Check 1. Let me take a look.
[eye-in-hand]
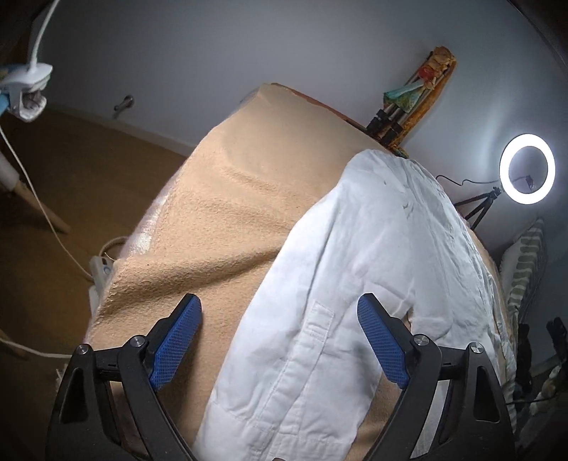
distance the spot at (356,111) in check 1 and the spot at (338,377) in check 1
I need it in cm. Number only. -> 56
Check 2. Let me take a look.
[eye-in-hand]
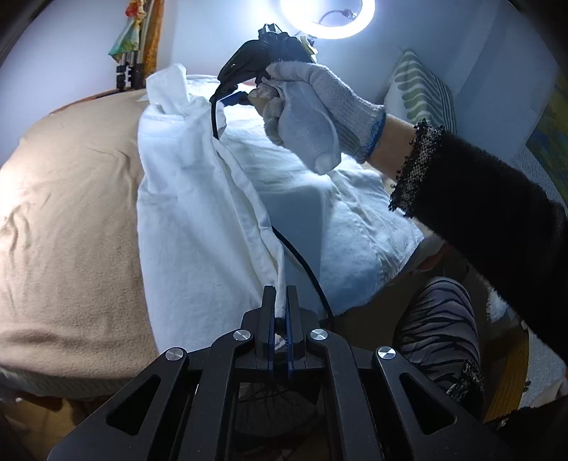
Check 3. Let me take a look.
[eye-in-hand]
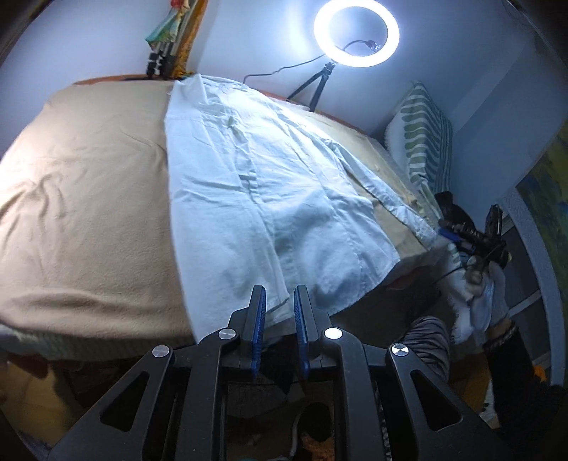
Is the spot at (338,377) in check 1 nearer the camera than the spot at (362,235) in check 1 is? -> yep
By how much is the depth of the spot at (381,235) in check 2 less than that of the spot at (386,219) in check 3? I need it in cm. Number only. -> 19
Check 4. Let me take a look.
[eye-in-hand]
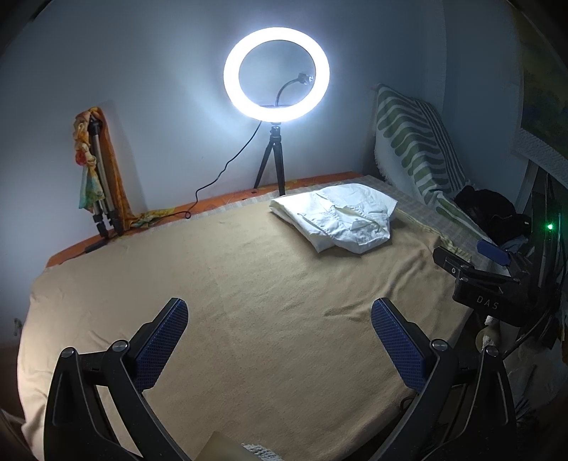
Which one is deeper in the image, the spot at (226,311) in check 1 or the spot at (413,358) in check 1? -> spot at (226,311) in check 1
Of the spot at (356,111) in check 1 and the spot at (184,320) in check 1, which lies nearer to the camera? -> spot at (184,320) in check 1
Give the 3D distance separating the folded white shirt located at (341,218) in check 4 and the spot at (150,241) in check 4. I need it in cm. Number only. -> 42
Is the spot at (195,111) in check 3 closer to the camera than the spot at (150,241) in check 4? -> yep
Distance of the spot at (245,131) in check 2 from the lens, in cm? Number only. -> 30
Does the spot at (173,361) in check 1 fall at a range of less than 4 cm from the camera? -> nope
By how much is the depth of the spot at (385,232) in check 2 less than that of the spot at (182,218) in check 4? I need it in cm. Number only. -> 25
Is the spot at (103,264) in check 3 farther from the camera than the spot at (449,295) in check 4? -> nope
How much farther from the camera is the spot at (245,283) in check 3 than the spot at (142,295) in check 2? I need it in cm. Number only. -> 5
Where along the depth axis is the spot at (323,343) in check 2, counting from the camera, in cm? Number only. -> 7
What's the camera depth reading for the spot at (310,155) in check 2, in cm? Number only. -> 17
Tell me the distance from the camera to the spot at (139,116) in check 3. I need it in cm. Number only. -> 29
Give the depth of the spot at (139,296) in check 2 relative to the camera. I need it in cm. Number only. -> 14
